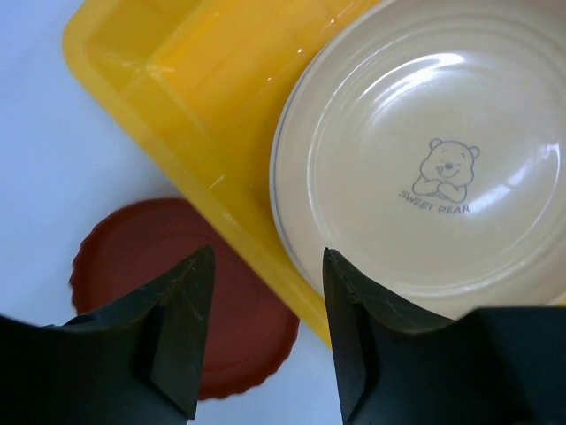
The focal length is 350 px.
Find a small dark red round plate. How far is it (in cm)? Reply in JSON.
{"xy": [142, 239], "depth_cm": 26.0}
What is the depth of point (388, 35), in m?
0.183
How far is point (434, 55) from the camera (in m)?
0.193
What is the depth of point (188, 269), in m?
0.114
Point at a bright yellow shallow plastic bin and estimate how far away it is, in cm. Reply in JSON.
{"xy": [195, 75], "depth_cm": 22.1}
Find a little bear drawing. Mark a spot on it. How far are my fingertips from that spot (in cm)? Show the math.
Where the fingertips would meet: at (270, 256), depth ≈ 14.9 cm
Little bear drawing: at (447, 170), depth ≈ 21.3 cm
Ahead = object depth − fingertip depth = 21.3 − 14.9 = 6.4 cm
Right of the fingertips ≈ 10.6 cm
Down from the fingertips ≈ -4.5 cm
Straight-line distance = √(ahead² + right² + down²) = √(6.4² + 10.6² + (-4.5)²) = 13.2 cm
